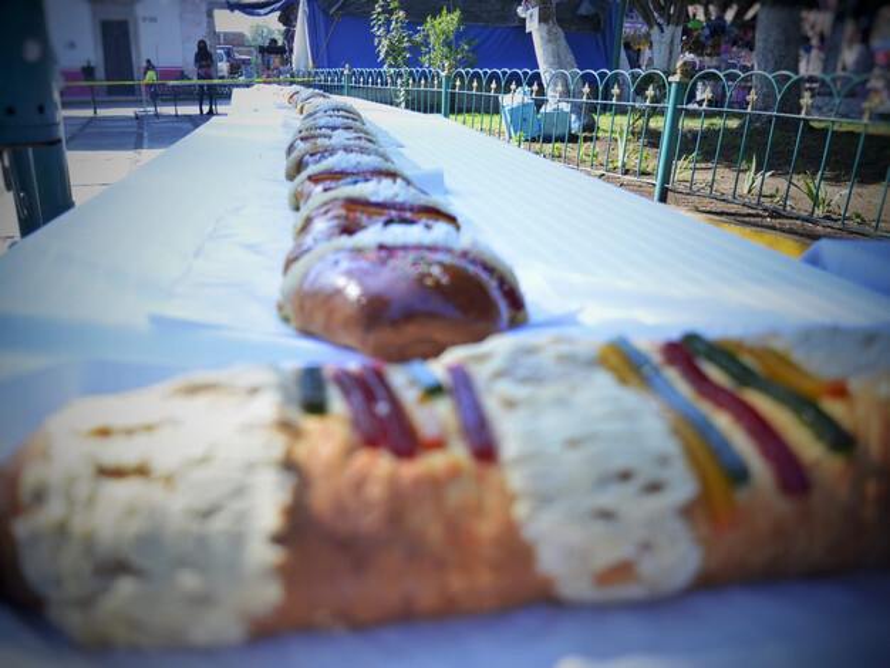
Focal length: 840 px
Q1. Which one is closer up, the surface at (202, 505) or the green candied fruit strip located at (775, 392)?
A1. surface at (202, 505)

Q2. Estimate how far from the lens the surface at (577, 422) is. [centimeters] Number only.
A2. 28.1

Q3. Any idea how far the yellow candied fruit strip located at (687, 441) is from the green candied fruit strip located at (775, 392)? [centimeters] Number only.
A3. 4.2

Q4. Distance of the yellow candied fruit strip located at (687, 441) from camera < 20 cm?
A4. No.

